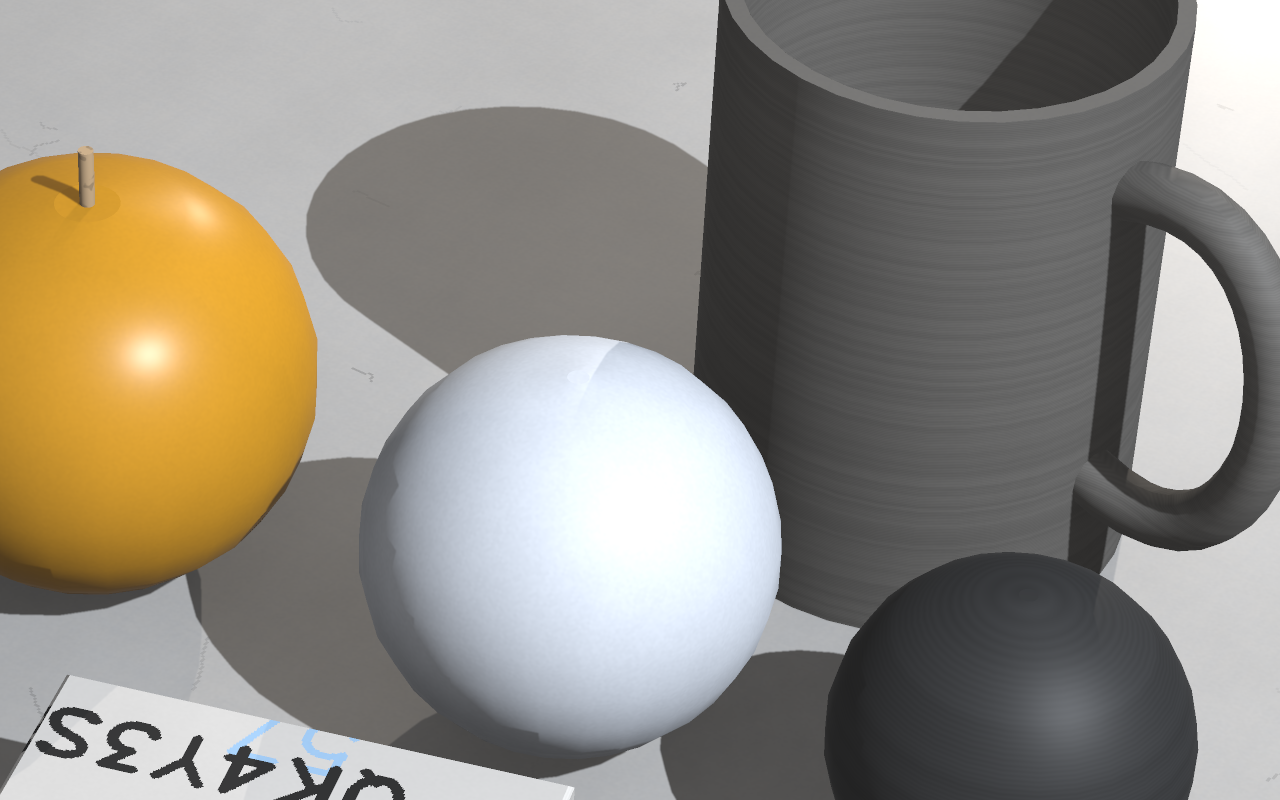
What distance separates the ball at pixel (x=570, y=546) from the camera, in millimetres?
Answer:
682 mm.
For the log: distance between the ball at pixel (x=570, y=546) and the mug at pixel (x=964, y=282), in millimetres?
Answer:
79 mm.
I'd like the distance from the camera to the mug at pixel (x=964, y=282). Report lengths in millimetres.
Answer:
710 mm.
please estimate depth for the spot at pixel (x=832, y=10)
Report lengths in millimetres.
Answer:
760 mm.
